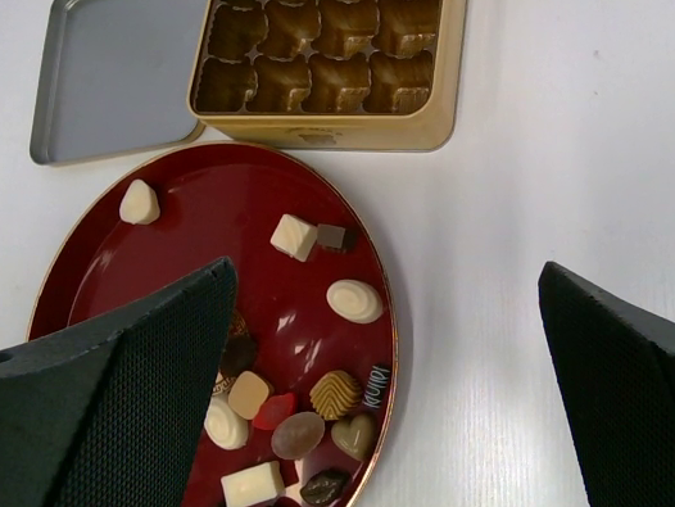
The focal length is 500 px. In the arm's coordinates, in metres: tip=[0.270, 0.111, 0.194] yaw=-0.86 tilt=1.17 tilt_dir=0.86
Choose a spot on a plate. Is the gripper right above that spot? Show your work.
Plate: pixel (226, 194)
Where the gripper would land: (481, 317)
Gap right in the image: about -0.192 m
Gap up in the image: about 0.096 m
Image right, in the arm's axes = (cos(yaw), sin(yaw)) = (cos(-0.86), sin(-0.86)) = (0.652, -0.758)
Image up, in the arm's axes = (-sin(yaw), cos(yaw)) = (0.758, 0.652)
Move = gap right * image right + gap up * image up = -0.192 * (0.652, -0.758) + 0.096 * (0.758, 0.652) = (-0.052, 0.208) m
Target = tip + move = (0.270, 0.111) + (-0.052, 0.208) = (0.218, 0.319) m
Distance to move = sqrt((-0.052)^2 + 0.208^2) = 0.214 m
Lined up (within 0.02 m)? 0.214 >= 0.02, so no
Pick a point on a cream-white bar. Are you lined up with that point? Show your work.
Cream-white bar: pixel (257, 484)
Where the gripper would land: (481, 317)
Gap right in the image: about -0.141 m
Gap up in the image: about -0.103 m
Image right, in the arm's axes = (cos(yaw), sin(yaw)) = (cos(-0.86), sin(-0.86)) = (0.652, -0.758)
Image up, in the arm's axes = (-sin(yaw), cos(yaw)) = (0.758, 0.652)
Move = gap right * image right + gap up * image up = -0.141 * (0.652, -0.758) + (-0.103) * (0.758, 0.652) = (-0.170, 0.040) m
Target = tip + move = (0.270, 0.111) + (-0.170, 0.040) = (0.100, 0.151) m
Distance to move = sqrt((-0.170)^2 + 0.040^2) = 0.175 m
Lined up (within 0.02 m)? 0.175 >= 0.02, so no
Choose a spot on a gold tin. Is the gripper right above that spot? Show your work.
Gold tin: pixel (334, 31)
Where the gripper would land: (481, 317)
Gap right in the image: about -0.095 m
Gap up in the image: about 0.204 m
Image right, in the arm's axes = (cos(yaw), sin(yaw)) = (cos(-0.86), sin(-0.86)) = (0.652, -0.758)
Image up, in the arm's axes = (-sin(yaw), cos(yaw)) = (0.758, 0.652)
Move = gap right * image right + gap up * image up = -0.095 * (0.652, -0.758) + 0.204 * (0.758, 0.652) = (0.093, 0.205) m
Target = tip + move = (0.270, 0.111) + (0.093, 0.205) = (0.363, 0.316) m
Distance to move = sqrt(0.093^2 + 0.205^2) = 0.225 m
Lined up (within 0.02 m)? 0.225 >= 0.02, so no
